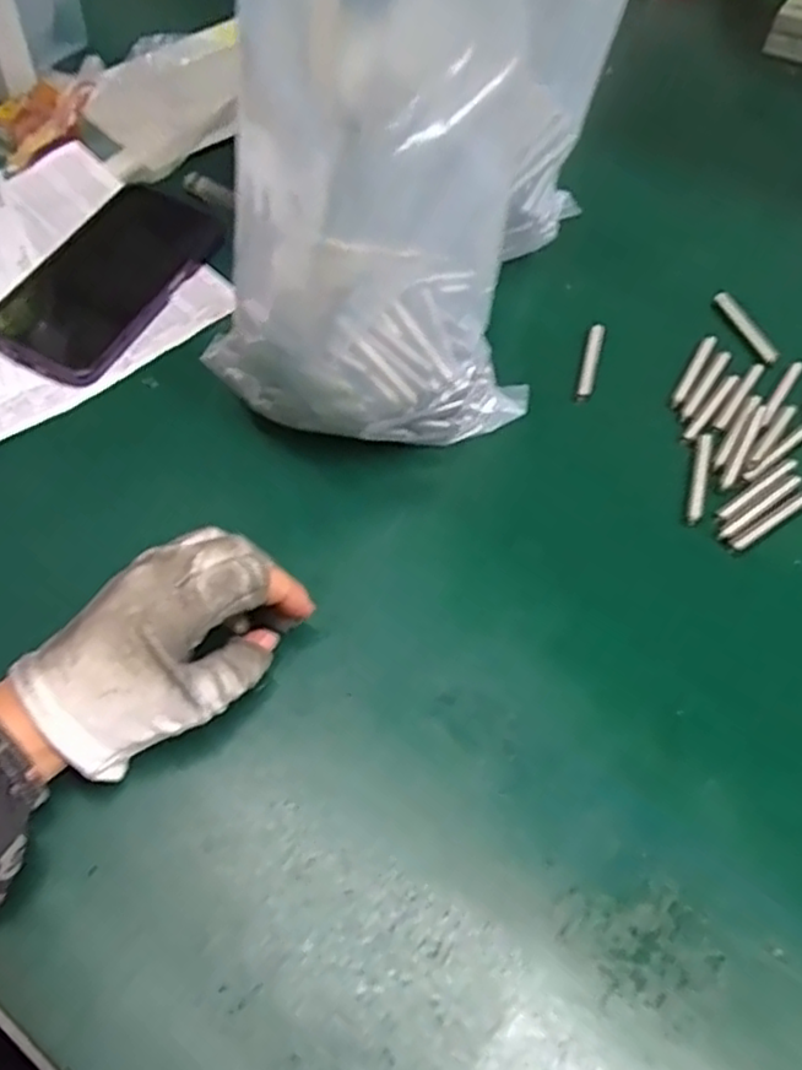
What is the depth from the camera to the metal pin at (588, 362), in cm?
45.9
